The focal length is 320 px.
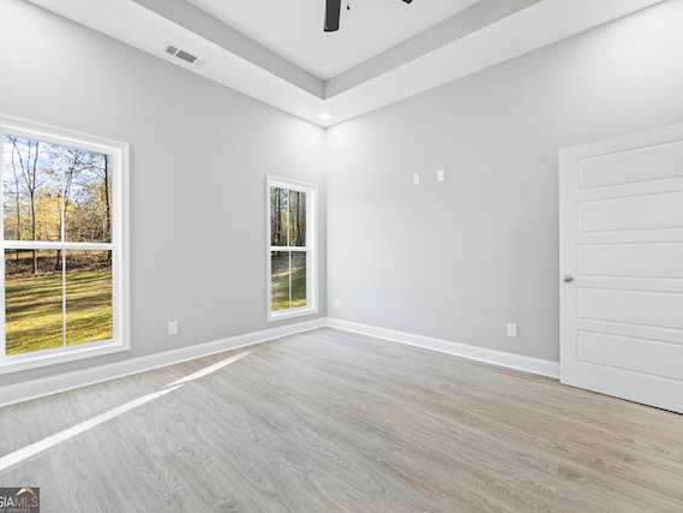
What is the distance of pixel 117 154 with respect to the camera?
306 cm

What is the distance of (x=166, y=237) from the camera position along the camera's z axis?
3.33m

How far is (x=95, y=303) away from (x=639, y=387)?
4628mm

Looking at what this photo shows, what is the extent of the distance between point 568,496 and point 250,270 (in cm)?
352

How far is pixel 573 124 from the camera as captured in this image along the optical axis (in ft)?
9.44

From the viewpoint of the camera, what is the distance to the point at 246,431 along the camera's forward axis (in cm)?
208

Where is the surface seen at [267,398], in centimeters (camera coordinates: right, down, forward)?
(-59, 112, 256)

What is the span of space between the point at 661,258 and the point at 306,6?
3596 mm

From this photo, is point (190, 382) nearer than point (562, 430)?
No

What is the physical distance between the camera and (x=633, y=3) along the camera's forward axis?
2.49m

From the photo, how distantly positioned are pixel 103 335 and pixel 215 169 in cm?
201

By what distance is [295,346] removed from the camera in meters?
3.94

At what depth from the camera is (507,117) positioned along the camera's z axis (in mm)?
3257

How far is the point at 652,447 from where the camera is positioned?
187 cm

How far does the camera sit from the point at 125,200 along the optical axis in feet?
10.00

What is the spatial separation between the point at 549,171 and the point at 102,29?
4225 mm

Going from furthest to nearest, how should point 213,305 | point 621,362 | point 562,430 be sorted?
1. point 213,305
2. point 621,362
3. point 562,430

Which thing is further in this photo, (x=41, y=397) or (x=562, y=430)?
(x=41, y=397)

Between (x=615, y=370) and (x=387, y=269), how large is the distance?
8.09 ft

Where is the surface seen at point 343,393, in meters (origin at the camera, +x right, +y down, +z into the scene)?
(0.02, 1.12, 2.64)

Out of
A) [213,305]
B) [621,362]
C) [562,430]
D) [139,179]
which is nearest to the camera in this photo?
[562,430]

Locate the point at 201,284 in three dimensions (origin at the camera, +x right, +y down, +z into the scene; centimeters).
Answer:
(-156, 31, 361)
